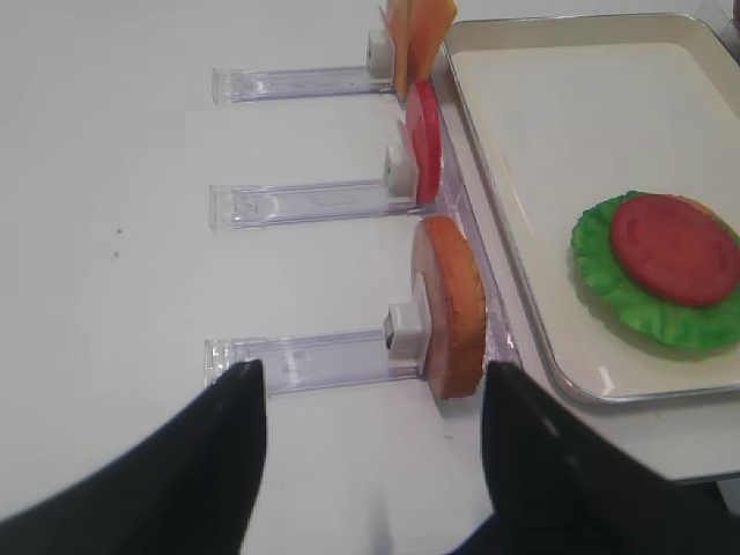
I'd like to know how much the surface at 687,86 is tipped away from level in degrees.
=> 2
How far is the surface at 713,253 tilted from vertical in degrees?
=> 89
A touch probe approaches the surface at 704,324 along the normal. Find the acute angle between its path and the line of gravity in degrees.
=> 1
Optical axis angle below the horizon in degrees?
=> 57
